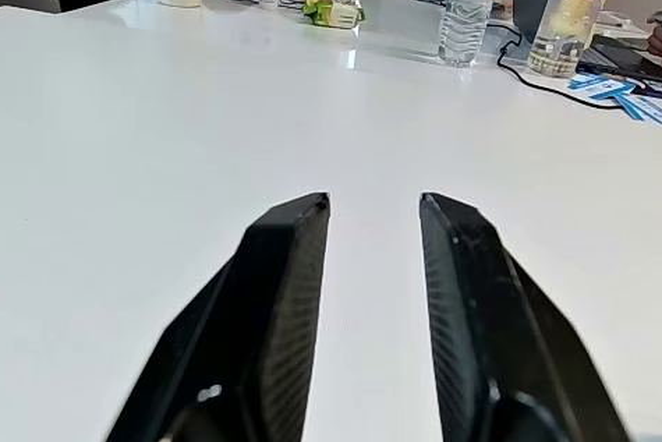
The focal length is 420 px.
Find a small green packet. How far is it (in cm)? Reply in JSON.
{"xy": [331, 10], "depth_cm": 68.8}
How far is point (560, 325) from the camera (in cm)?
6.2
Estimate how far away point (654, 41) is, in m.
0.83
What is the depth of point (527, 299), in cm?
6.3
